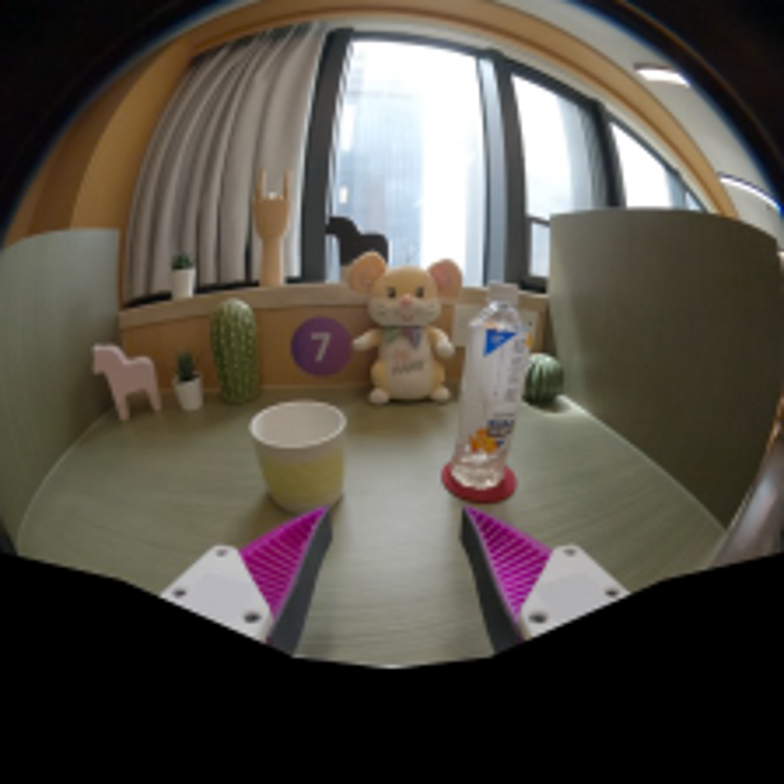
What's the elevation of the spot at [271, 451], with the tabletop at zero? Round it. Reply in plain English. Measured up from the tabletop, the spot at [271, 451] is at 0.08 m.
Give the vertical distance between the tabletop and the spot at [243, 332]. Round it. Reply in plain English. Measured up from the tabletop, the spot at [243, 332] is at 0.13 m.
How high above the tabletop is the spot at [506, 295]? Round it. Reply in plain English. The spot at [506, 295] is 0.21 m above the tabletop.
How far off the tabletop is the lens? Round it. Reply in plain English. The lens's height over the tabletop is 0.22 m.
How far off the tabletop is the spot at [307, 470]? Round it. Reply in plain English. Measured up from the tabletop, the spot at [307, 470] is at 0.06 m.
